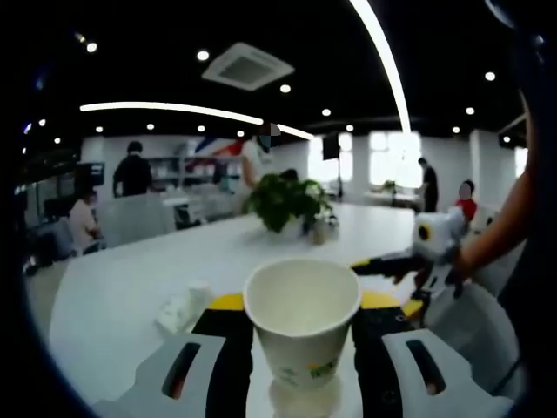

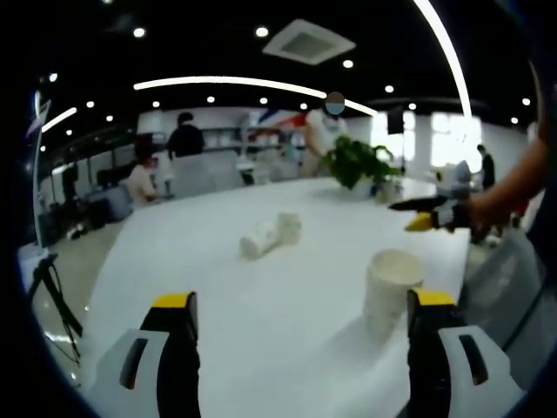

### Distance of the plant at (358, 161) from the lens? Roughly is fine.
757 mm

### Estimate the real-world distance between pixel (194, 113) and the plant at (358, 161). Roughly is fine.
5039 mm

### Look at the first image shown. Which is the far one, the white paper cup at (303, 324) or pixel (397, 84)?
Pixel (397, 84)

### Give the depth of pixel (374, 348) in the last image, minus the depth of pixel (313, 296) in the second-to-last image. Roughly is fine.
72 mm

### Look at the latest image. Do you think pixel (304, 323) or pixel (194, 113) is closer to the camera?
Pixel (304, 323)

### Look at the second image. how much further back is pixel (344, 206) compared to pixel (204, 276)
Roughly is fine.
440 mm

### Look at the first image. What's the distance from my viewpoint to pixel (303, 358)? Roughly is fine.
73 mm

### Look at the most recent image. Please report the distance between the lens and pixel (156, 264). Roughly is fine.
340 mm

